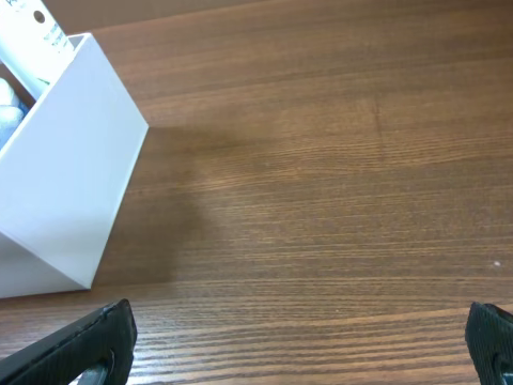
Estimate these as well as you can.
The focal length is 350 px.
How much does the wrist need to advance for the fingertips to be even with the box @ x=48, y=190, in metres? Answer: Approximately 0.132 m.
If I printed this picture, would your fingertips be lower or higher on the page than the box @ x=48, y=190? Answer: The fingertips are lower in the picture.
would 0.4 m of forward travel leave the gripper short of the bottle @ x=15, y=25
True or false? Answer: False.
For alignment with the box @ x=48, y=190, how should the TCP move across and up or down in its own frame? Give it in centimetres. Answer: Go 17.2 cm to the left and 2.2 cm down.
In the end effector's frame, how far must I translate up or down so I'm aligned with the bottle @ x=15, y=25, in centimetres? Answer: It's 7.7 cm up.
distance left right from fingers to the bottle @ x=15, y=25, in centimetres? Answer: 20.0 cm to the left, roughly.
